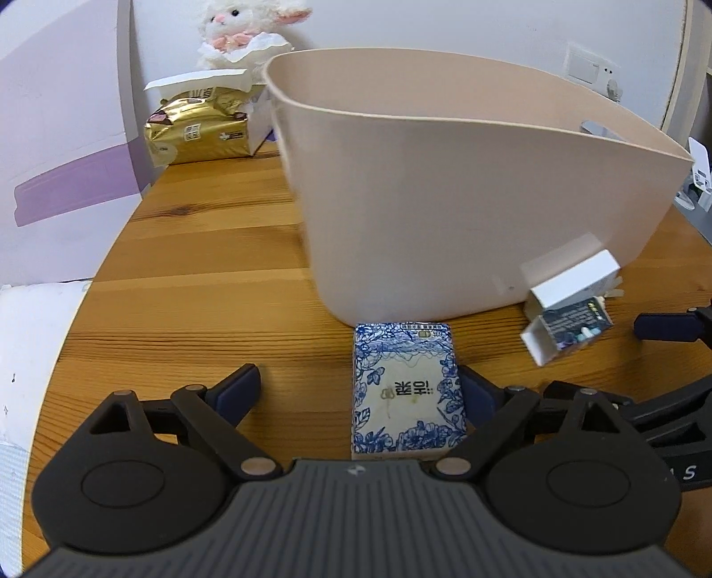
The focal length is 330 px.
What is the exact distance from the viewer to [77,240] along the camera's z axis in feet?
1.581

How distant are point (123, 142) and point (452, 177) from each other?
1.768 ft

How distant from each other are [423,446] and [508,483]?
0.064 m

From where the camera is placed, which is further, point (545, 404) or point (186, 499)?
point (545, 404)

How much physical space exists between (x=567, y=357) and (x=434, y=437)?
0.110 metres

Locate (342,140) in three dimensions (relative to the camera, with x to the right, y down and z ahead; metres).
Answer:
(-0.004, -0.044, 0.091)

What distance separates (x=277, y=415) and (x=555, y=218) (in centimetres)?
15.6

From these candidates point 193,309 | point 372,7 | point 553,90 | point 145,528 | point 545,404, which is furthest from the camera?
point 372,7

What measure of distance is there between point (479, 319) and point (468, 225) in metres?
0.084

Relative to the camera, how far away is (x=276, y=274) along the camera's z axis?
8.27 inches

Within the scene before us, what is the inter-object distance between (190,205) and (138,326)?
13.5cm

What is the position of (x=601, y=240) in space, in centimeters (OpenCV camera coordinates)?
(14.0, -2.8, 15.1)

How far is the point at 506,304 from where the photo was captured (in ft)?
0.572

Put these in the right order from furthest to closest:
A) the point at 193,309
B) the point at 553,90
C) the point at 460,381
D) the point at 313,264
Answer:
the point at 553,90
the point at 193,309
the point at 313,264
the point at 460,381

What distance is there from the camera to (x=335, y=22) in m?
0.401

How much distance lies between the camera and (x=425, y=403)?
0.123 meters

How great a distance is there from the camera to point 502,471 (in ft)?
0.180

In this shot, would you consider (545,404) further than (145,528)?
Yes

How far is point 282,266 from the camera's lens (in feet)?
0.706

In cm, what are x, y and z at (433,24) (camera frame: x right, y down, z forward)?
(12.6, -43.7, 40.8)

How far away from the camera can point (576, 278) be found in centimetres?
15.5

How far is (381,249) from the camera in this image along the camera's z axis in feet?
0.403

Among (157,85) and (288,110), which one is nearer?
(288,110)
